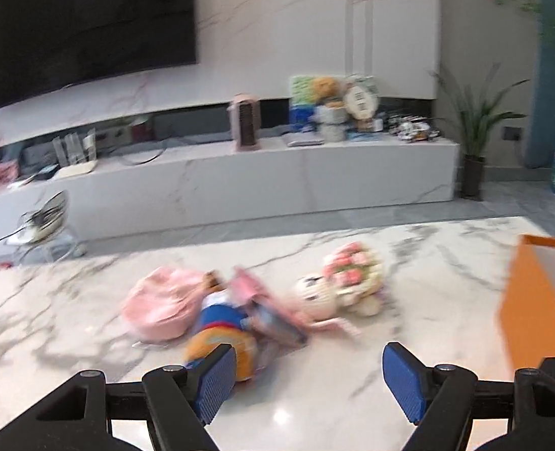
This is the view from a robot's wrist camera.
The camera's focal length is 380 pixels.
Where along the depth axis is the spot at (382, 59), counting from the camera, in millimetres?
The depth is 1724 millimetres.
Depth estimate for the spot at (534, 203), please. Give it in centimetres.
About 181.6 centimetres from the camera.
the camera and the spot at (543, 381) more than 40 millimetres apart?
yes
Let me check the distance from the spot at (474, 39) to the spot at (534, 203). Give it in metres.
Straight line: 1.008 metres.
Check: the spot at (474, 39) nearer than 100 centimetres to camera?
no
